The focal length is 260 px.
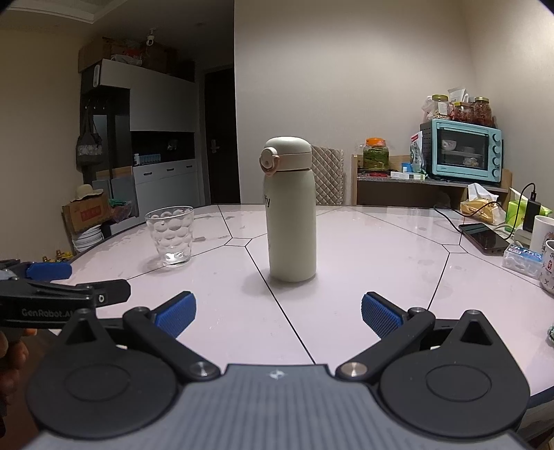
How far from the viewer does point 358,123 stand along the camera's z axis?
4.569 feet

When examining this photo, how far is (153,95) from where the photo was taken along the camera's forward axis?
2229 millimetres

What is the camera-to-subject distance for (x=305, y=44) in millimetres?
1312

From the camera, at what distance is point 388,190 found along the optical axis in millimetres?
1354

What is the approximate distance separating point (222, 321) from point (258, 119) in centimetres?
152.2

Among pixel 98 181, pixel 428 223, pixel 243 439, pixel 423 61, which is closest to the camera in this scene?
pixel 243 439

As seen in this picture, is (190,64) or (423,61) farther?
(190,64)

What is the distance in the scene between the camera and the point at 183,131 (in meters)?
2.87

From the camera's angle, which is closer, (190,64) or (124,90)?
(124,90)

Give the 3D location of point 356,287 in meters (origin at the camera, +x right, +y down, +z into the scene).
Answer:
(0.104, 0.073, 0.332)

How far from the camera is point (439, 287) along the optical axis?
307 mm

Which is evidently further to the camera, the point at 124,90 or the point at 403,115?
the point at 124,90

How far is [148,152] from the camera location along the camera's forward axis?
8.584 feet

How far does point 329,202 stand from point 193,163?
234.3 centimetres

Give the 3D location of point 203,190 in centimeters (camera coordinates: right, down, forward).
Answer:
(-101.2, -58.0, 335.1)

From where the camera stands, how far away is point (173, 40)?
209.4cm

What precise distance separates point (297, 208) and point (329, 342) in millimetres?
163

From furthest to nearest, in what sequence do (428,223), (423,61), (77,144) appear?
1. (77,144)
2. (423,61)
3. (428,223)

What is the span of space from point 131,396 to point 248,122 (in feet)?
5.62

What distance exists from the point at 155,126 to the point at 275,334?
280.7 centimetres

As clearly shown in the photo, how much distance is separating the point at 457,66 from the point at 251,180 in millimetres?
1612

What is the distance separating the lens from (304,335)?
9.75 inches

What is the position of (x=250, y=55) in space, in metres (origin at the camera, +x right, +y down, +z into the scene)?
(-0.190, -1.185, 1.420)
